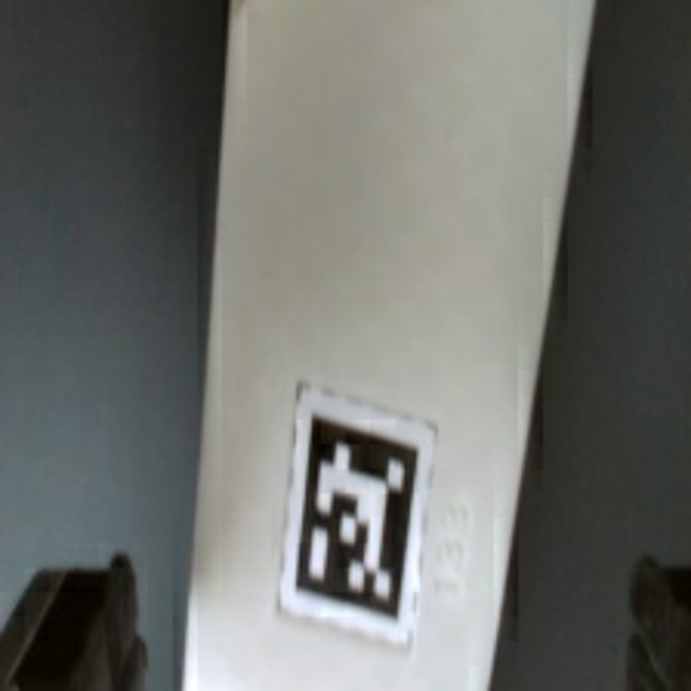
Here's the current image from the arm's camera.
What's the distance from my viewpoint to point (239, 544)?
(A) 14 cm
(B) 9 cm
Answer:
(B)
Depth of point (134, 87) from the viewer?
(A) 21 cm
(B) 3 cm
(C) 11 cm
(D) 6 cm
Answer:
(C)
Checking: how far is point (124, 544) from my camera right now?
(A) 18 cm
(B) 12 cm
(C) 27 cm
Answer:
(B)
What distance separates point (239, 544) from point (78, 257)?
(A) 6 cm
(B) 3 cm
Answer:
(A)
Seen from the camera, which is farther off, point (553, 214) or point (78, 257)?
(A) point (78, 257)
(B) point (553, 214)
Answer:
(A)
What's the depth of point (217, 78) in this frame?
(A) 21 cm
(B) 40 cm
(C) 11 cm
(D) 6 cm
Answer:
(C)
